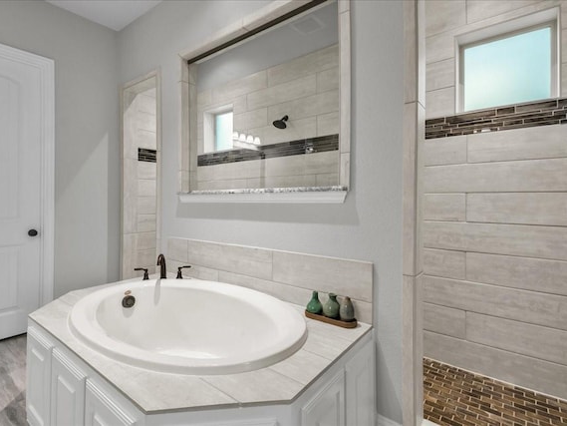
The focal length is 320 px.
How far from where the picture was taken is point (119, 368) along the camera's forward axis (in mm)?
1098

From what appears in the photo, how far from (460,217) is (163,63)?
249 centimetres

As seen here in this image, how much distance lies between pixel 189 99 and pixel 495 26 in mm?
2095

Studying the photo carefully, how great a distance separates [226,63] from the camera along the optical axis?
2.19 meters

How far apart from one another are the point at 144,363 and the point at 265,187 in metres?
1.15

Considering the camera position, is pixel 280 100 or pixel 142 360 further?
pixel 280 100

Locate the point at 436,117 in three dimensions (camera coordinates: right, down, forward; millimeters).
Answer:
(1078, -673, 2303)

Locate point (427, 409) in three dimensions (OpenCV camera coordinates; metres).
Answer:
(0.78, 1.06, 1.76)

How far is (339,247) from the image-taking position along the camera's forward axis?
1635mm

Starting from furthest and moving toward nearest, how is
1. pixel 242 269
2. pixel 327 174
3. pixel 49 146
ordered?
pixel 49 146
pixel 242 269
pixel 327 174

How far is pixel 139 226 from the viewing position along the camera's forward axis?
3511 millimetres

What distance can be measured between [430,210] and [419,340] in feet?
3.78

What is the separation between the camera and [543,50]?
2031 mm

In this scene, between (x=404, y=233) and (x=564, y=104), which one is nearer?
(x=404, y=233)

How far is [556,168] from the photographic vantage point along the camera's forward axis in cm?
186

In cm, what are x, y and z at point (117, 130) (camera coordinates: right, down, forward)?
(-160, -79, 306)

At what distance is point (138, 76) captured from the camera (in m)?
2.80

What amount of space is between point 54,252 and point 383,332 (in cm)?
271

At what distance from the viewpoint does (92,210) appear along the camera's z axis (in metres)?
2.93

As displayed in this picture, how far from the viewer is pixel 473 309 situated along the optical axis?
2.15 m

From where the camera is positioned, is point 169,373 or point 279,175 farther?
point 279,175

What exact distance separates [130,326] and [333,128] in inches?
63.1

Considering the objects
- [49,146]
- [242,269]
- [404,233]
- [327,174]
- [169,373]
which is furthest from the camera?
[49,146]
